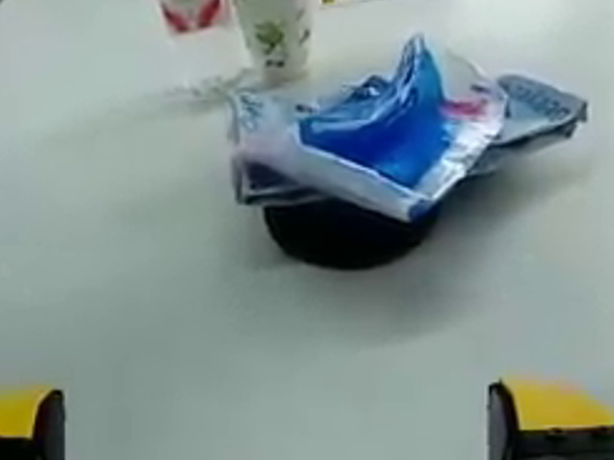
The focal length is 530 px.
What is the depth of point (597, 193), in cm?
27.4
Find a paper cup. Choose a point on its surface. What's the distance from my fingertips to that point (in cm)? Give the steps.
Where the fingertips would meet: at (266, 363), depth: about 12.4 cm
Paper cup: at (273, 8), depth: about 39.8 cm
Ahead = object depth - fingertip depth = 39.8 - 12.4 = 27.4 cm
Right of the fingertips: about 0.0 cm
Down from the fingertips: about -16.8 cm
Distance = sqrt(ahead^2 + right^2 + down^2) = sqrt(27.4^2 + 0.0^2 + (-16.8)^2) = 32.1 cm
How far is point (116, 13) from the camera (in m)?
0.692
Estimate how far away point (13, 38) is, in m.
0.702
